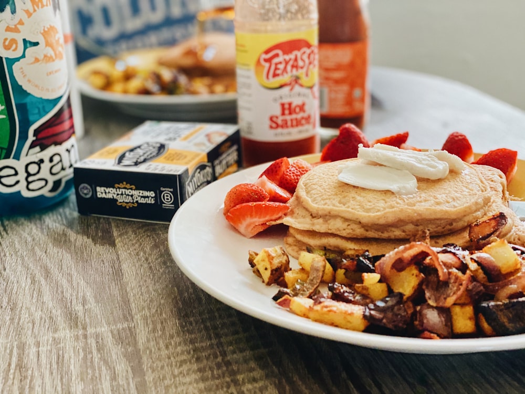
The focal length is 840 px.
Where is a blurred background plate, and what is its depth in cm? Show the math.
Location: (160, 102)
Endpoints: (76, 81), (235, 116)
Apparent span = √((235 − 76)² + (116 − 81)²) = 163 px
Real span ≈ 16.3 cm
Depth = focal length × real span / apparent span = 840 × 16.3 / 163 = 84.0 cm
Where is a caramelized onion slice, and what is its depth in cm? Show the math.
Location: (410, 259)
Endpoints: (377, 261), (439, 259)
Apparent span = √((439 − 377)² + (261 − 259)²) = 62 px
Real span ≈ 3.3 cm
Depth = focal length × real span / apparent span = 840 × 3.3 / 62 = 44.7 cm
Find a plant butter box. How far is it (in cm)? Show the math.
Location: (156, 169)
Endpoints: (77, 196), (239, 140)
Apparent span = √((239 − 77)² + (196 − 140)²) = 171 px
Real span ≈ 12.5 cm
Depth = focal length × real span / apparent span = 840 × 12.5 / 171 = 61.4 cm
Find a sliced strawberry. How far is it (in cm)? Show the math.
Location: (255, 216)
Endpoints: (229, 223), (289, 207)
Apparent span = √((289 − 229)² + (223 − 207)²) = 62 px
Real span ≈ 3.9 cm
Depth = focal length × real span / apparent span = 840 × 3.9 / 62 = 52.8 cm
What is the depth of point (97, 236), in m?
0.590
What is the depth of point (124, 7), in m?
1.217
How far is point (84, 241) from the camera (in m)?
0.584
